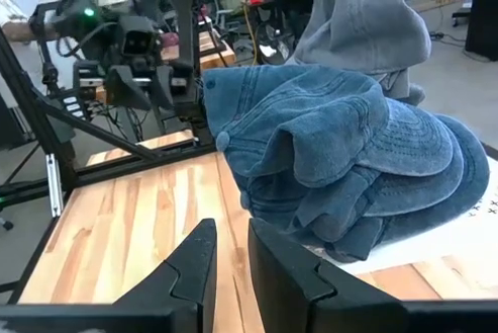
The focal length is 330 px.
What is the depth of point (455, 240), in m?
0.268
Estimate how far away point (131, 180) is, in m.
0.817
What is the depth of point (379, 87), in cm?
23.4
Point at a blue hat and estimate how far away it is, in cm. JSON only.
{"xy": [341, 161], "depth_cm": 20.4}
